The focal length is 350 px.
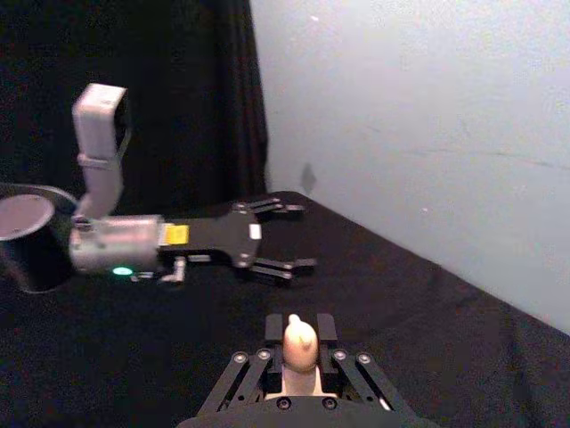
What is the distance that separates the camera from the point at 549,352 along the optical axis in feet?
1.153

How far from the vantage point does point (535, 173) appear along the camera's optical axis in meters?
0.375

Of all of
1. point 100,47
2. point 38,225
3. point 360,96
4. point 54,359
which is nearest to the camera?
point 38,225

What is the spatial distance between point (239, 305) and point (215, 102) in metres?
0.643

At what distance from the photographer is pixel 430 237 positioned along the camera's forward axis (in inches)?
20.72

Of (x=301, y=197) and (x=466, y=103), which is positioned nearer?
(x=466, y=103)

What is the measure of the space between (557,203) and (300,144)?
52.9 cm

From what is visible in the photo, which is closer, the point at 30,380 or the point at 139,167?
the point at 30,380

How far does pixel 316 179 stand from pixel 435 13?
0.402 metres

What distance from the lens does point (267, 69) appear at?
33.64 inches

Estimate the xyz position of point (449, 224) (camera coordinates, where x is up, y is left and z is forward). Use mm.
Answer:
(-14, -234, 491)

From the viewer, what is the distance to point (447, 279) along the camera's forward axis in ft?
1.578

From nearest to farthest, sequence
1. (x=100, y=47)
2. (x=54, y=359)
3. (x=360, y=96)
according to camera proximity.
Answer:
(x=54, y=359), (x=360, y=96), (x=100, y=47)

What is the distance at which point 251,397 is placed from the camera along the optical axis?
0.371 ft

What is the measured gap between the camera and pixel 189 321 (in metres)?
0.427

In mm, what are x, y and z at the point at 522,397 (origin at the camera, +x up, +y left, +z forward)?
(-162, -212, 308)

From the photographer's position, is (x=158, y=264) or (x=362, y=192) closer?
(x=158, y=264)

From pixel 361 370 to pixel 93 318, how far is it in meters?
0.410

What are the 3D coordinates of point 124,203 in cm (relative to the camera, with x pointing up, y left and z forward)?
(2.7, 41.2, 90.6)

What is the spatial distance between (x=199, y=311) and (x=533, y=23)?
48.4 centimetres

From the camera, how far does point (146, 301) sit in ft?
1.526

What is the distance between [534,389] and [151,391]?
0.352m

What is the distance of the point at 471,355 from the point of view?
1.164 feet
